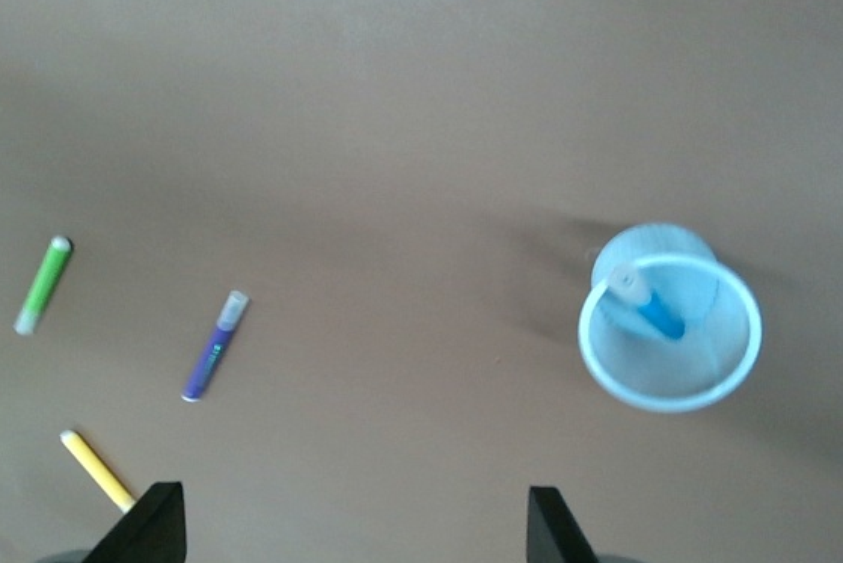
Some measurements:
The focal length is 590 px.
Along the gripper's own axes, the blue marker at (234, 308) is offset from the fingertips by 13.1 cm to the left, 0.1 cm up and 35.2 cm forward.
